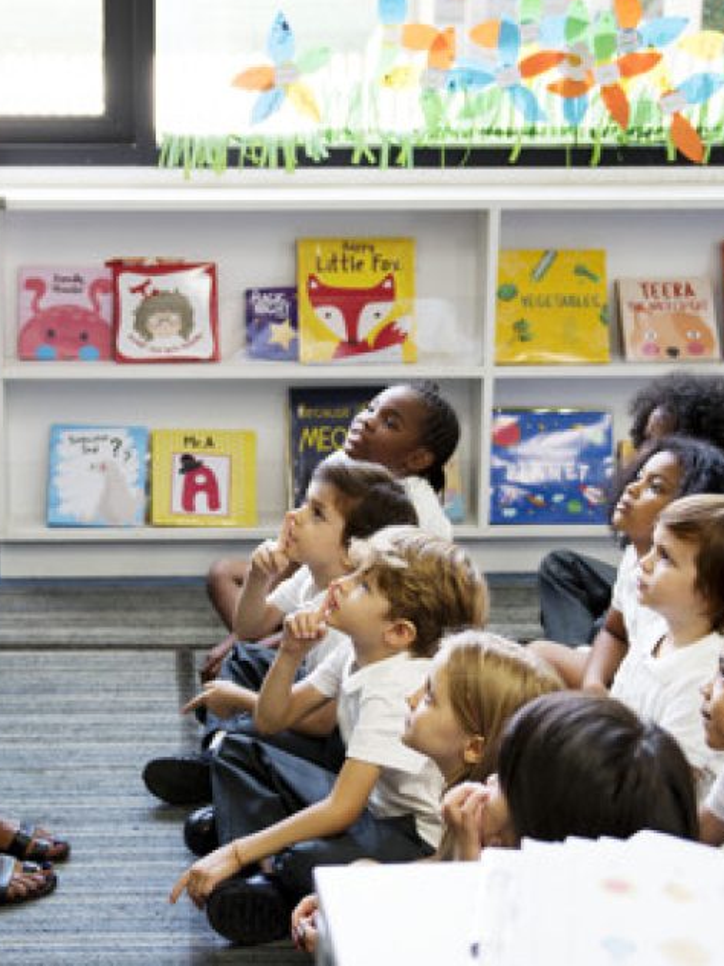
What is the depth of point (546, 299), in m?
4.137
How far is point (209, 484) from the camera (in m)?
4.160
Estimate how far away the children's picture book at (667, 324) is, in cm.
414.5
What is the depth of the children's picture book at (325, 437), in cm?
414.5
